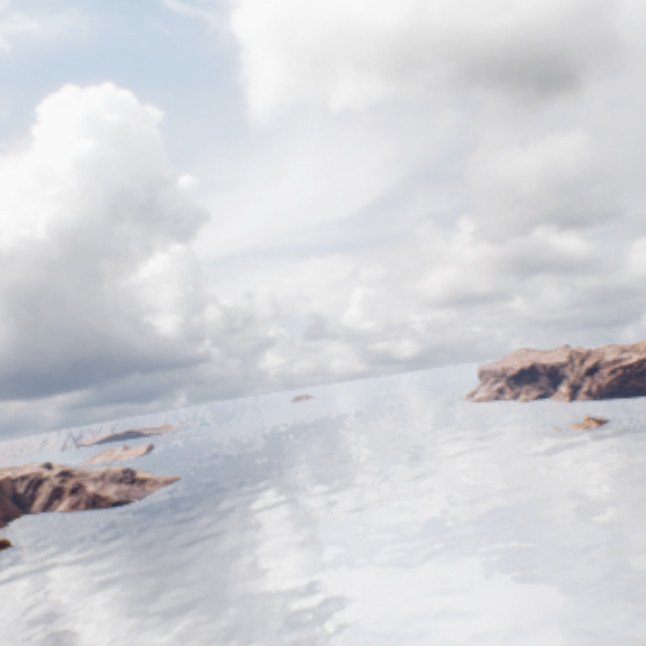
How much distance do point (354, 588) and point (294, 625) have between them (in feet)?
32.3

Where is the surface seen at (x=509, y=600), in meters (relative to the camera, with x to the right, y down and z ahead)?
(18.23, 27.68, 61.84)

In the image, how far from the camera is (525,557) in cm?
7233

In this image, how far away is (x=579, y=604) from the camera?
5889cm

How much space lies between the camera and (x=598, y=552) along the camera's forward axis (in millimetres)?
70892

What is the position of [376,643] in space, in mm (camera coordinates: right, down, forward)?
(4703, 29684, 56956)

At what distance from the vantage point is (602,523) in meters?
80.1

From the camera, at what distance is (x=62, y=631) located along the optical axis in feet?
231

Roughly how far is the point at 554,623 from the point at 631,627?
6.15 metres

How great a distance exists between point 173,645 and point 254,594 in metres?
12.8

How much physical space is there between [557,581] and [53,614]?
6055 cm

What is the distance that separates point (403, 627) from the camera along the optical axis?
59.3 m

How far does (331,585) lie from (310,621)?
31.0 feet

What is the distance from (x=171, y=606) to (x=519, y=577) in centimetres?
4044

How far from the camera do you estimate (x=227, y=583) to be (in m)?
78.7

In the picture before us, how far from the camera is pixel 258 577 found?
79102mm

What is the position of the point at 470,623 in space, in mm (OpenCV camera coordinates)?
(13593, 28274, 58140)

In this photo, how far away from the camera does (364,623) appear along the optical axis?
201ft
